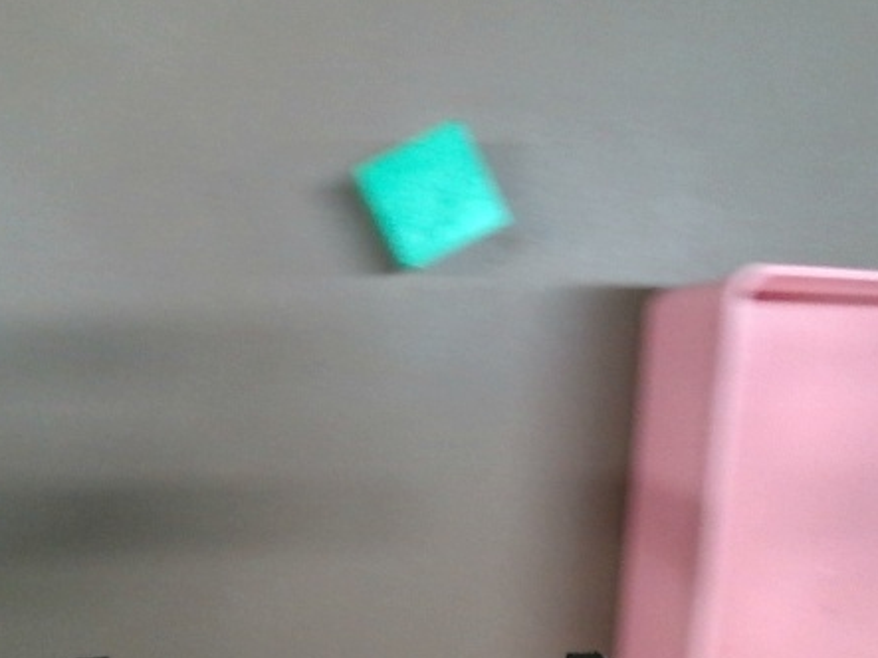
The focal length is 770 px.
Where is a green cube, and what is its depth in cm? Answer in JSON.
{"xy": [433, 197], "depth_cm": 33.1}
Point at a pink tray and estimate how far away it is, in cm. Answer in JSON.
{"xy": [819, 587], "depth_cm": 42.1}
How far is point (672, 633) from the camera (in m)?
0.346
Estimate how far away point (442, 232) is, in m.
0.333
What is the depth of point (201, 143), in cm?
36.8
